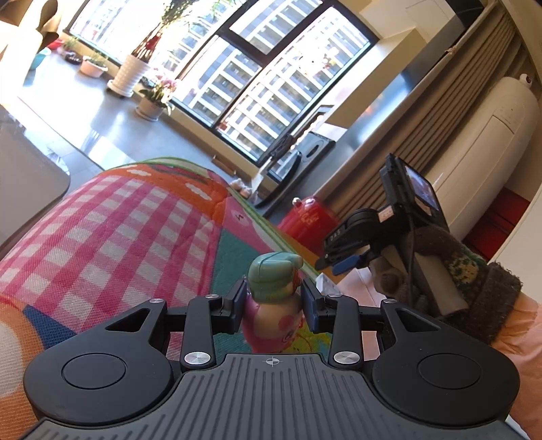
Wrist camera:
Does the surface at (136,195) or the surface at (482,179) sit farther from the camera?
the surface at (482,179)

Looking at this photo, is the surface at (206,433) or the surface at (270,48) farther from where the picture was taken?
the surface at (270,48)

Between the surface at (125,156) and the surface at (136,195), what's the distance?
approx. 1.40 meters

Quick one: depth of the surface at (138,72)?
approx. 1.86 meters

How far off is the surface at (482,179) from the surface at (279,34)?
approx. 2.47 meters

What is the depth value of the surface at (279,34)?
approx. 2.18 meters

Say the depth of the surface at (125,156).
approx. 1.34 meters

